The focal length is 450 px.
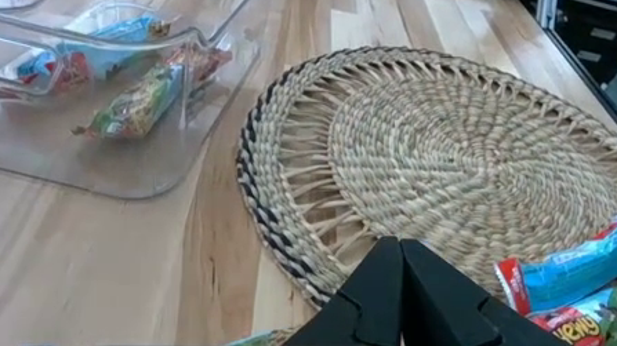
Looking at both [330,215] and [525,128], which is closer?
[330,215]

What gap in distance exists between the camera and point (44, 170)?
279 millimetres

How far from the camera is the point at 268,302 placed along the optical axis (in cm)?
23.5

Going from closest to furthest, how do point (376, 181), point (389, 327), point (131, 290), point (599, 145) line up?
point (389, 327), point (131, 290), point (376, 181), point (599, 145)

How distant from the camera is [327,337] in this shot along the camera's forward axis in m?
0.06

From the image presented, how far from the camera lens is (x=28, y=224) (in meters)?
0.25

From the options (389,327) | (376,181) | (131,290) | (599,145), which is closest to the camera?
(389,327)

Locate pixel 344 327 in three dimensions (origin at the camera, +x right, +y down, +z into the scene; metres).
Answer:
(0.005, 0.022, 0.062)

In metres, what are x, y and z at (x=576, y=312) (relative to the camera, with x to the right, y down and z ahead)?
(0.152, 0.079, 0.233)

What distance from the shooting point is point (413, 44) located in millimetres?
494

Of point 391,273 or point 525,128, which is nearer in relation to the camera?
point 391,273

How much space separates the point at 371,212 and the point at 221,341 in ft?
0.40

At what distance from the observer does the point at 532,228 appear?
303 millimetres

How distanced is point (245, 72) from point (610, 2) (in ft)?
2.24

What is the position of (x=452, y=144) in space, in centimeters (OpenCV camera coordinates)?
(11.9, -2.4, 36.0)

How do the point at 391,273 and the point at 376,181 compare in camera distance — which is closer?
the point at 391,273

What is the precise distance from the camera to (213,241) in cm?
25.9

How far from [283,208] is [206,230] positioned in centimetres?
4.7

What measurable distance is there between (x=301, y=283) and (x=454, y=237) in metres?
0.11

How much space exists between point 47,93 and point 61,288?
0.13 metres

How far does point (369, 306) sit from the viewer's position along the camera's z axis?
0.222 feet

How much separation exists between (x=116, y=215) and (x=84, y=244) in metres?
0.02

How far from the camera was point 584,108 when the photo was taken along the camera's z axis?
46.0 cm
